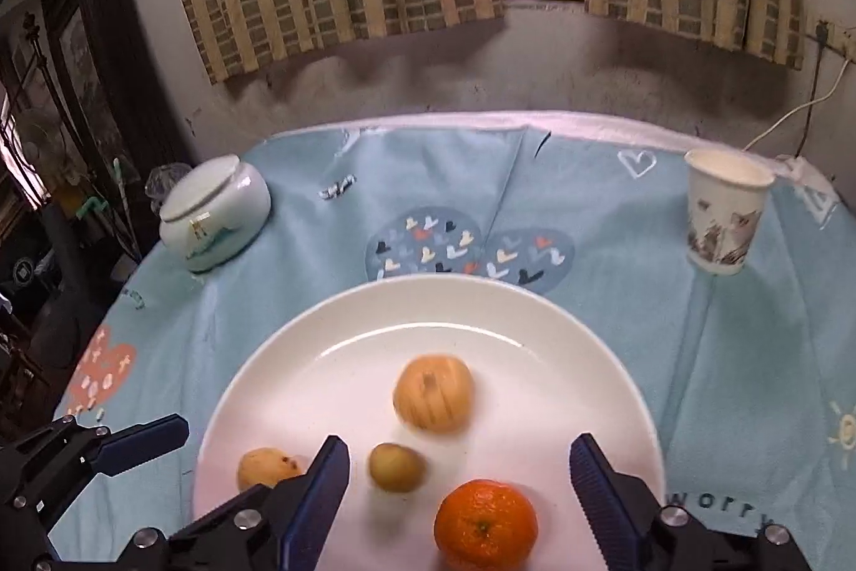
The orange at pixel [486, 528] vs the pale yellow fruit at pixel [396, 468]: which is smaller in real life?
The pale yellow fruit.
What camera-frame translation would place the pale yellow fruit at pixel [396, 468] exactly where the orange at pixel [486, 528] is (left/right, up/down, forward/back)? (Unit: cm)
4 centimeters right, 1 centimeter down and 4 centimeters back.
